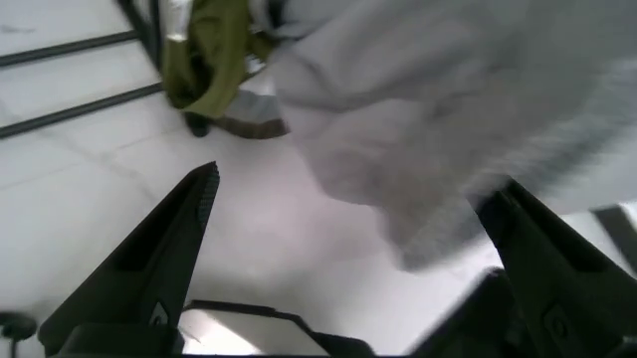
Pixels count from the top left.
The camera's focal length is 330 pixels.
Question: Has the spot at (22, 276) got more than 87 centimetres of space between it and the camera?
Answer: no

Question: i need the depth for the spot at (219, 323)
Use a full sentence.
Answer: The spot at (219, 323) appears at a camera distance of 41.6 centimetres.

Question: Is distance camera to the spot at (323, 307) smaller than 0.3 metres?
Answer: no

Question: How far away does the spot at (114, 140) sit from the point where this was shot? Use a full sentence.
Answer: Along the camera's viewing axis, the spot at (114, 140) is 66.2 centimetres out.

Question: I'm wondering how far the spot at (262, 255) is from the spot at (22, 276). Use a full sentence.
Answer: Going straight from the spot at (22, 276) to the spot at (262, 255) covers 41.9 centimetres.

